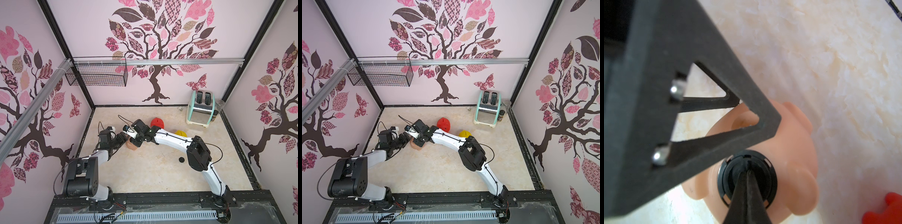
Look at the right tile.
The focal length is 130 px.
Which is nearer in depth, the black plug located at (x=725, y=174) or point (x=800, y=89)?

the black plug located at (x=725, y=174)

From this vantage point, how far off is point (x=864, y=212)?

around 0.191 meters

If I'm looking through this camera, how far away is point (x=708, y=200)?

around 0.097 meters

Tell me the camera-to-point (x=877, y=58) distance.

around 0.244 meters

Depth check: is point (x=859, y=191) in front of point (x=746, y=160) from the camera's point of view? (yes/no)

no

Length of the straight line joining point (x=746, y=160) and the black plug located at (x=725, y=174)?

around 0.018 meters

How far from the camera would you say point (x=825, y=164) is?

around 0.197 meters

